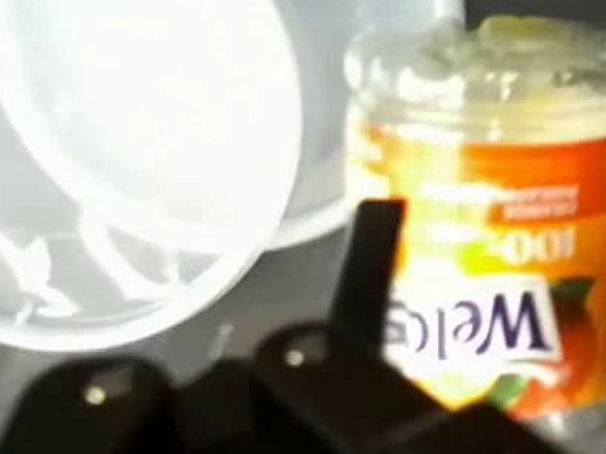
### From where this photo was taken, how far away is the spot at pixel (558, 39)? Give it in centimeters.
21 centimeters

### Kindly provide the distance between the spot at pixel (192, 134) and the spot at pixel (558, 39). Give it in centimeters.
10 centimeters

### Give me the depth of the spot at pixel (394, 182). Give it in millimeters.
208 millimeters

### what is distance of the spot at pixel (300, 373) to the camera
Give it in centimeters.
11 centimeters

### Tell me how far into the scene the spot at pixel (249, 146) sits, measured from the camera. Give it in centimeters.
27 centimeters

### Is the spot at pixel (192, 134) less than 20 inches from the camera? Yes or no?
yes

